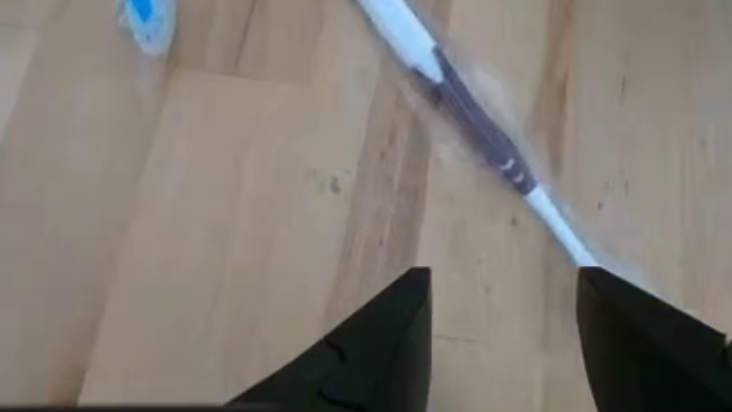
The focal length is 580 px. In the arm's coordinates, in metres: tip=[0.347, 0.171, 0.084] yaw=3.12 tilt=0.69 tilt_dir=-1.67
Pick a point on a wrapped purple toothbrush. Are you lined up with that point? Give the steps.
Wrapped purple toothbrush: at (446, 100)
Where the gripper would land if lowered vertically: (465, 329)
Offset right in the picture ~ -0.007 m
Offset up in the picture ~ 0.080 m
Picture right, in the arm's axes = (cos(yaw), sin(yaw)) = (cos(3.12), sin(3.12)) = (-1.000, 0.022)
Picture up, in the arm's axes = (-sin(yaw), cos(yaw)) = (-0.022, -1.000)
Move = offset right * picture right + offset up * picture up = -0.007 * (-1.000, 0.022) + 0.080 * (-0.022, -1.000) = (0.005, -0.080) m
New position = tip + move = (0.347, 0.171) + (0.005, -0.080) = (0.352, 0.091) m
Distance to move = sqrt(0.005**2 + (-0.080)**2) = 0.080 m
Lined up (within 0.02 m)? 0.080 >= 0.02, so no
